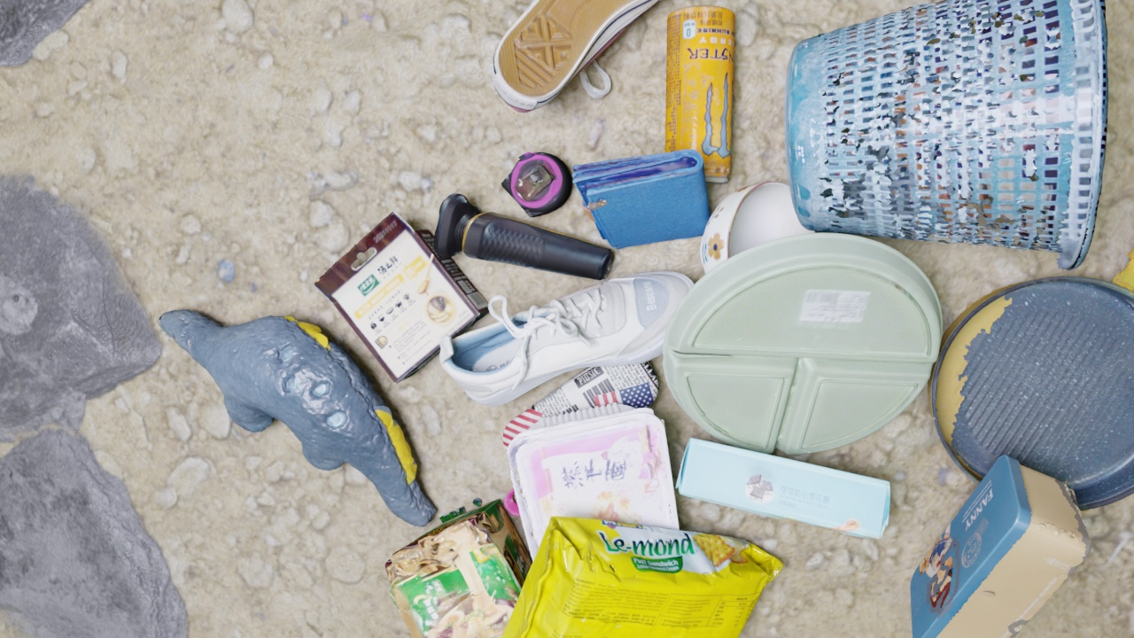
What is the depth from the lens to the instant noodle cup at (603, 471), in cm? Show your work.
Opposite edges: (513, 492), (670, 461)
Actual span across the view ≈ 14.5 cm
Apparent span = √((670 − 513)² + (492 − 461)²) = 160 px
Focal length ≈ 810 px
Depth = focal length × actual span / apparent span = 810 × 14.5 / 160 = 73.4 cm
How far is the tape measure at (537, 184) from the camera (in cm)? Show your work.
Opposite edges: (520, 156), (563, 204)
Actual span across the view ≈ 6.0 cm
Apparent span = √((563 − 520)² + (204 − 156)²) = 64 px
Depth = focal length × actual span / apparent span = 810 × 6.0 / 64 = 75.9 cm
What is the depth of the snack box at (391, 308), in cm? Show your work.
Opposite edges: (353, 246), (439, 350)
Actual span across the view ≈ 13.0 cm
Apparent span = √((439 − 353)² + (350 − 246)²) = 135 px
Depth = focal length × actual span / apparent span = 810 × 13.0 / 135 = 78.0 cm
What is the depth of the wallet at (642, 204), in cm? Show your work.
Opposite edges: (582, 203), (706, 185)
Actual span across the view ≈ 10.7 cm
Apparent span = √((706 − 582)² + (203 − 185)²) = 125 px
Depth = focal length × actual span / apparent span = 810 × 10.7 / 125 = 69.3 cm
